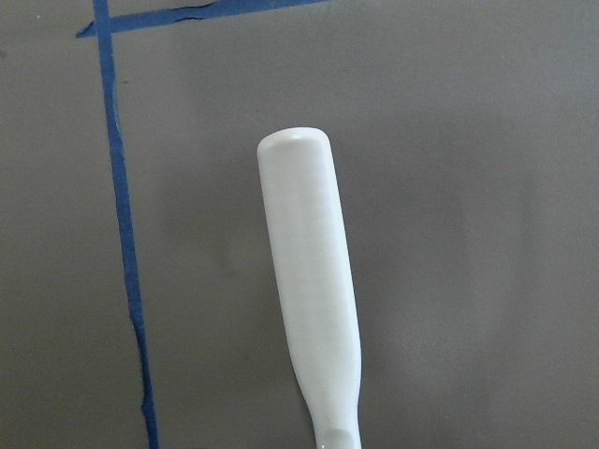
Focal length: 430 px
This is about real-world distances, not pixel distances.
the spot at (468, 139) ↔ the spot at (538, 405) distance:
7.0 inches
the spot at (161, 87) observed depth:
11.3 inches
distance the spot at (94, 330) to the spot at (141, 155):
5.0 inches
